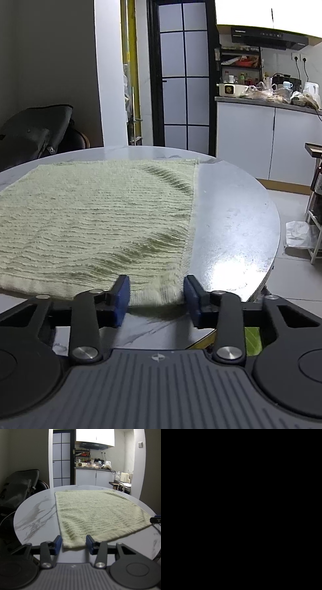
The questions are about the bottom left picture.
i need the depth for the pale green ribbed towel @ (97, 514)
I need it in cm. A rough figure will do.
26

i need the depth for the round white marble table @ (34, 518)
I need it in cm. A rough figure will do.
23

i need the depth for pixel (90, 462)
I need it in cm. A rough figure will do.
214

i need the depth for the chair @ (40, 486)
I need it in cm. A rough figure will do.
76

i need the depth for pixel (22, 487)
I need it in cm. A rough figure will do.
62

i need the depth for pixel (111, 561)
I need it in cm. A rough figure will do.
13

